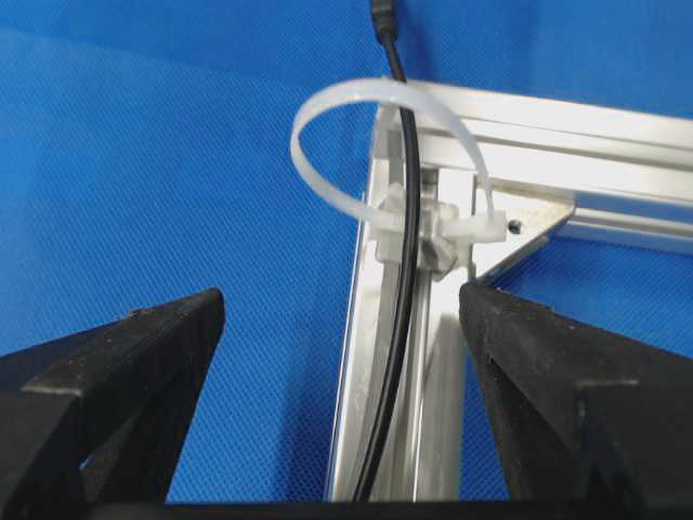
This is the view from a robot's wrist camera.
Prompt: How far is the whitish arch seen at (379,98) from the point at (426,470) (millimetres)?
Response: 87 mm.

Prompt: What is the distance between the camera and the point at (234,55) (millimetres)?
Response: 245 mm.

Prompt: If you stretched a string from the point at (479,304) straight to the point at (361,112), how long would it be (millimetres)?
Response: 113 mm.

Prompt: Would you say the whitish arch seen at (379,98) is behind the point at (363,68), depth-wise, from the camera's view? Return a boolean.
Response: False

Prompt: How far does the camera sit from the point at (361,112) (millimetres)?
Response: 237 mm.

Prompt: Determine whether the point at (426,470) is located at a distance greater than 200 mm from the camera. Return a boolean.
Response: False

Prompt: Is the point at (298,229) nearer the camera than the point at (479,304), or is it the reverse?
Response: The point at (479,304).

